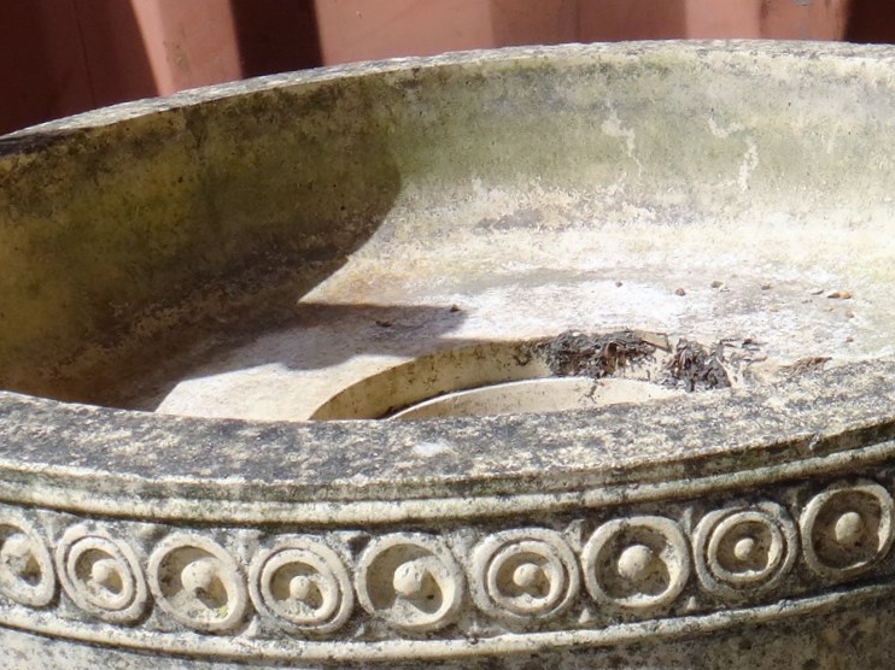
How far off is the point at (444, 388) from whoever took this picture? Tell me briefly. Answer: 6 feet or so.
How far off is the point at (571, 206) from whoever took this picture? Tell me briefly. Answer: 6 feet or so.
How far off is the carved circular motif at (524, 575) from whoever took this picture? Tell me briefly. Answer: 4 feet or so.
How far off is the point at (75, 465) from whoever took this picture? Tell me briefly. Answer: 4 feet or so.
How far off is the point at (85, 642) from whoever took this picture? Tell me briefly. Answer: 4 feet or so.
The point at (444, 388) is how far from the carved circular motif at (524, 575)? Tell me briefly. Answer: ~2 feet
